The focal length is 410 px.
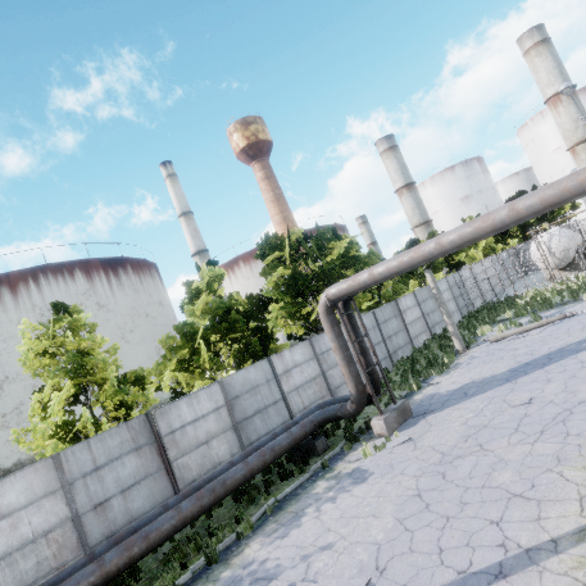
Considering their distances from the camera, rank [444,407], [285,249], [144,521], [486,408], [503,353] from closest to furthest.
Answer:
[144,521], [486,408], [444,407], [503,353], [285,249]

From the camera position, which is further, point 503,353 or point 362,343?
point 503,353

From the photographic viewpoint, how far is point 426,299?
29.7 metres

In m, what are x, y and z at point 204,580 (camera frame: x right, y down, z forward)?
(-1.98, 6.51, 9.47)

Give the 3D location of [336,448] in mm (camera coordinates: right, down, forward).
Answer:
(1532, 5365, 14201)

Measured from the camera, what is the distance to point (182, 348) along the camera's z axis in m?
18.8

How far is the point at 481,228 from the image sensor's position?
1034 centimetres

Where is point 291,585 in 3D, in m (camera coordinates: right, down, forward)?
(-0.01, 5.53, 7.85)

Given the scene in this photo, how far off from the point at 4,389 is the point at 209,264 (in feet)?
189

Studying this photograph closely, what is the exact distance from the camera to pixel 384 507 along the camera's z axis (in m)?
9.31

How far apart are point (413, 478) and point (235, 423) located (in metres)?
7.92

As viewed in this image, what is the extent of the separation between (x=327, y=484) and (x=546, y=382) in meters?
7.43

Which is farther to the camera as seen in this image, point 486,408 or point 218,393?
point 218,393

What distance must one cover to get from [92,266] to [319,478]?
75818 millimetres

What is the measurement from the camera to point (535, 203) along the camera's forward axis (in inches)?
371

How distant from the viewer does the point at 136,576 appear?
423 inches

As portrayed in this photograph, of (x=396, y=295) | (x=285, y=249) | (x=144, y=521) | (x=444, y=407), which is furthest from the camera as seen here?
(x=396, y=295)

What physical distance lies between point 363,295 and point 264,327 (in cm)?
660

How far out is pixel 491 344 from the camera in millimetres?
20427

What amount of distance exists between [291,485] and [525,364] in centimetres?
964

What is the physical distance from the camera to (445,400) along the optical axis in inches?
585

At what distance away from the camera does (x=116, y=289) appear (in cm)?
7959

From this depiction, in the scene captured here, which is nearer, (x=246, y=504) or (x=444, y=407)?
(x=246, y=504)
